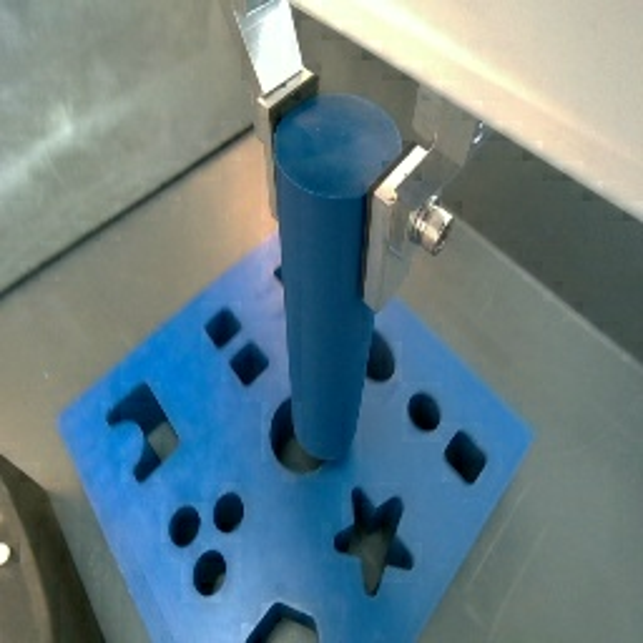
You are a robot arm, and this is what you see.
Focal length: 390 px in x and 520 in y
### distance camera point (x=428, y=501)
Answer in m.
0.238 meters

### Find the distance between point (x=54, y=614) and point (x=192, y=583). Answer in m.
0.072 meters

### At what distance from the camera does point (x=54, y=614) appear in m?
0.207 meters

